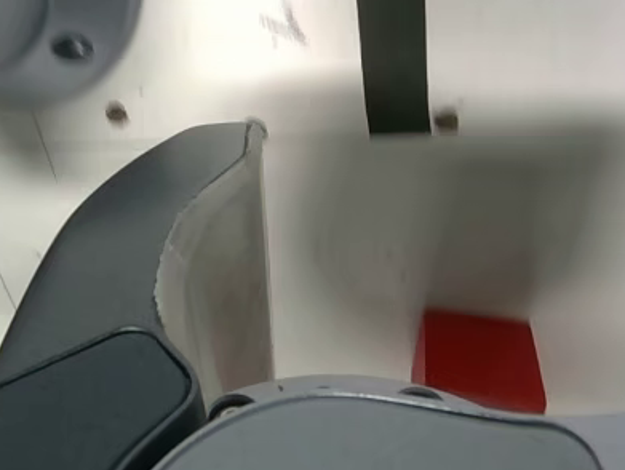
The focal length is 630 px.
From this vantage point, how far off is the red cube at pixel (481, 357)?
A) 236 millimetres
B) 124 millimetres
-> A) 236 millimetres
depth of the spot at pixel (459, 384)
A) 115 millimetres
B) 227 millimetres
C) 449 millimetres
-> B) 227 millimetres
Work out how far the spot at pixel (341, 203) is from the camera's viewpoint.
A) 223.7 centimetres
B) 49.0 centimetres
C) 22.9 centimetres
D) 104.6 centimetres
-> C) 22.9 centimetres
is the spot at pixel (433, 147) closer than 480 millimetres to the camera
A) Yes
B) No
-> A) Yes
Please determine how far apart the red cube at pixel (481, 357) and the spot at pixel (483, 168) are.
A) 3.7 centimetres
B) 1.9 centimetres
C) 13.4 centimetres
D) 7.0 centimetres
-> D) 7.0 centimetres
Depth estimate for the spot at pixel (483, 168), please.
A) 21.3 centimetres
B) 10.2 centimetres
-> A) 21.3 centimetres
